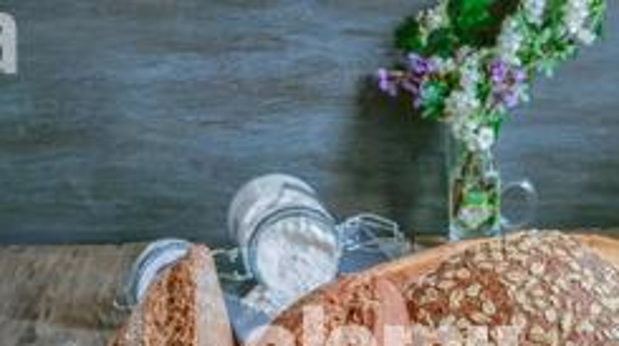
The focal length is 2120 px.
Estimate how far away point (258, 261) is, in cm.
145.8
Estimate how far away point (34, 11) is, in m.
1.558
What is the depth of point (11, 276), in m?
1.582
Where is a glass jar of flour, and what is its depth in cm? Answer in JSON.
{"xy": [279, 246], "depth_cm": 146.3}
